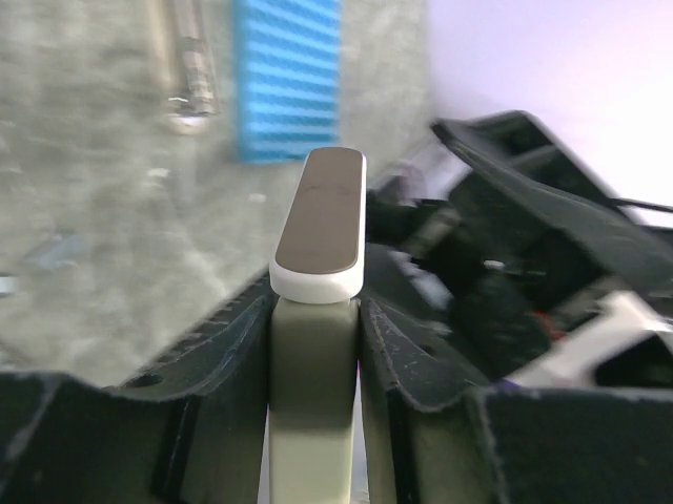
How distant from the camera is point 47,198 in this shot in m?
0.247

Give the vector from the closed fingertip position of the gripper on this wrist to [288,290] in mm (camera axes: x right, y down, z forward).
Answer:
(-8, -7, -29)

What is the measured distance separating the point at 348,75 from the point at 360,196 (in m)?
0.378

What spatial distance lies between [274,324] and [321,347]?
1.5 cm

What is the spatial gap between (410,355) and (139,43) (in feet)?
0.950

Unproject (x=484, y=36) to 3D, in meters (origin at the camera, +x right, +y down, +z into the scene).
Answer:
(0.232, -0.340, 0.633)

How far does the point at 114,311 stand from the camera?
29.5 cm

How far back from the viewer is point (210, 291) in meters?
0.368

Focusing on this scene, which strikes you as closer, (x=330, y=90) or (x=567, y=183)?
(x=567, y=183)

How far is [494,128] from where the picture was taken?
0.182 metres

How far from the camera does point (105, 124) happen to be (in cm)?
26.8

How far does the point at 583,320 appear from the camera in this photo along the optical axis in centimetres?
20.8

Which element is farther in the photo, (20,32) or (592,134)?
(592,134)

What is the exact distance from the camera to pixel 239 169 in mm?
369

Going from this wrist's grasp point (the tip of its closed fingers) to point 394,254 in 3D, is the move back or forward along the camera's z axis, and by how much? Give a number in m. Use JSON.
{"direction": "forward", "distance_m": 0.088}

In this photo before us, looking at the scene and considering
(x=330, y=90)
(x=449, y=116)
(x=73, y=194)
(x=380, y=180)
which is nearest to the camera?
(x=73, y=194)

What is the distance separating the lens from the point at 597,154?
2.087ft

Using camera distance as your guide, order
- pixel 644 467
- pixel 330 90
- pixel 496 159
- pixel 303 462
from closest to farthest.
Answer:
pixel 644 467, pixel 303 462, pixel 496 159, pixel 330 90

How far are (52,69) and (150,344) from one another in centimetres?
20.1

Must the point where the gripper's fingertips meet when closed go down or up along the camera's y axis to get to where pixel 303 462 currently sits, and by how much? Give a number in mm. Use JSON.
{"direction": "down", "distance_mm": 50}

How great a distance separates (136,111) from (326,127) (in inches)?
7.82

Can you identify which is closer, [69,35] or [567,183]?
[567,183]

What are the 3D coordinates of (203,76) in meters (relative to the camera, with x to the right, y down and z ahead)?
(-0.093, -0.127, 0.290)

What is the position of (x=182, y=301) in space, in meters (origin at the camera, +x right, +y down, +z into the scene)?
(-0.128, 0.040, 0.343)

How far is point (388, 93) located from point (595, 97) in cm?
31.1

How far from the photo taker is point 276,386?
126mm

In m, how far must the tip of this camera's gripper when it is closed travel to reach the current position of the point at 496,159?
0.089
